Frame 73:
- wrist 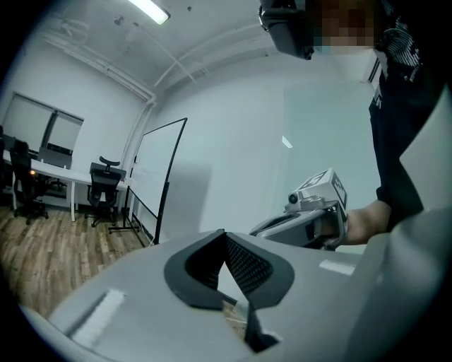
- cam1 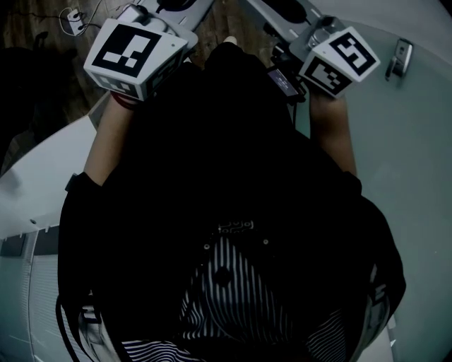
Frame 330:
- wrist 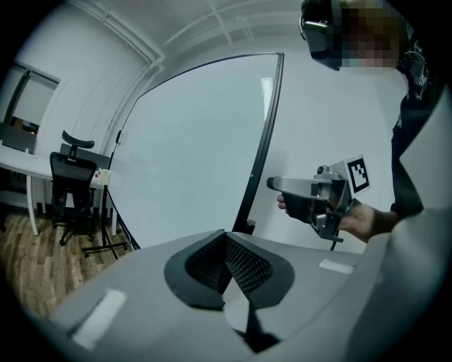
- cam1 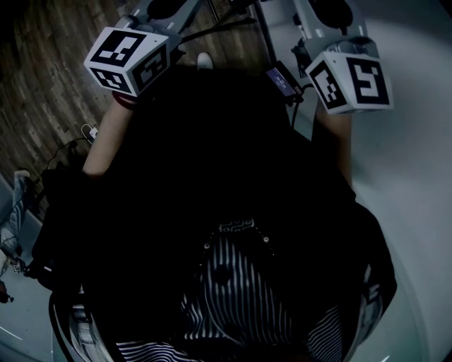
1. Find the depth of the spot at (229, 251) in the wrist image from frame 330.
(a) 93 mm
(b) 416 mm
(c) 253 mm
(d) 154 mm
a
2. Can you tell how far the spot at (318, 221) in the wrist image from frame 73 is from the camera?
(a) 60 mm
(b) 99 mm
b
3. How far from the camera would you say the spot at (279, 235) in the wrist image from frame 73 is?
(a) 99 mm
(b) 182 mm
a
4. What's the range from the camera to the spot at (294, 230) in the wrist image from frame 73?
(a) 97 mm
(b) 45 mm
a
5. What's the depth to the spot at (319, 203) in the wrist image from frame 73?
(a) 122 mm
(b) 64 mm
a
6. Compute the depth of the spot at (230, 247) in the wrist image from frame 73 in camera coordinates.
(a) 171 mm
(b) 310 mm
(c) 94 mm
c
